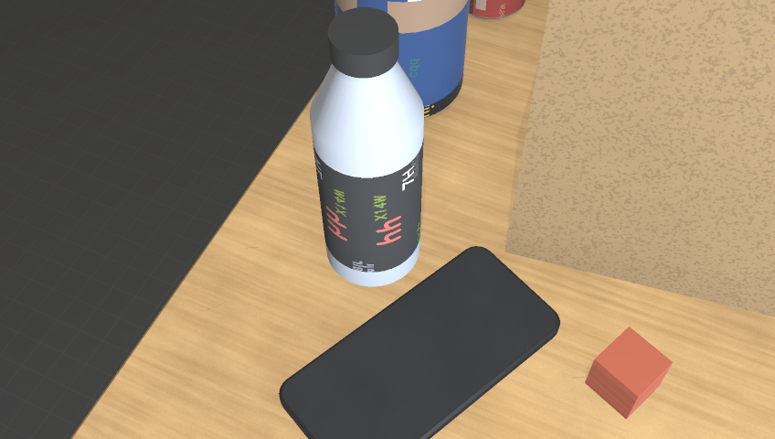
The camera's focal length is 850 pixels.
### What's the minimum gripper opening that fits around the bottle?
about 5.1 cm

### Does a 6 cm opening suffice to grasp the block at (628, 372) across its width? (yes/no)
yes

